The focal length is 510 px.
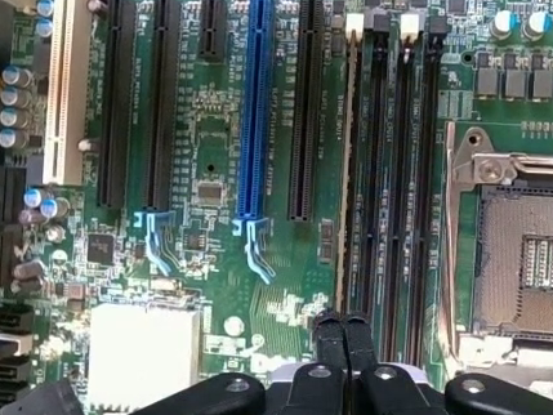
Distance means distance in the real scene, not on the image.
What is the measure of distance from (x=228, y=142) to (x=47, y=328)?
11.5cm

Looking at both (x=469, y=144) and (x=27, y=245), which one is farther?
(x=27, y=245)

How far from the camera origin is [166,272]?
0.201 metres

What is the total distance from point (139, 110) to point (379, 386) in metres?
0.159

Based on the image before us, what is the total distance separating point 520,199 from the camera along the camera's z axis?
19.1 cm

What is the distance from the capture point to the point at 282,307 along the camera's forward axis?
21.0 centimetres

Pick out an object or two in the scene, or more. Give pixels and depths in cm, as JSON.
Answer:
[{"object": "ram", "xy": [347, 165], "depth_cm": 20.1}, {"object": "empty processor socket", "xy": [545, 254], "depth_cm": 19.1}]

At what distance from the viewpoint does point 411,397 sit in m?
0.100

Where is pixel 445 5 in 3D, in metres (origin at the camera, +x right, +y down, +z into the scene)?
(0.067, -0.081, 0.196)

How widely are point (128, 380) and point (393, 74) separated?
0.166 m

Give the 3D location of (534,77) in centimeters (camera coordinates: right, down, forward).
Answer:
(9.8, -4.9, 18.5)

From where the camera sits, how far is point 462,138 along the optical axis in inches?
7.70

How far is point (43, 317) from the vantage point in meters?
0.229

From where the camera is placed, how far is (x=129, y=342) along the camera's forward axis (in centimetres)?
21.4

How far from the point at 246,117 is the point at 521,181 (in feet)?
0.362

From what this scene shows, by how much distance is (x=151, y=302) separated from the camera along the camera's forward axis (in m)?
0.218
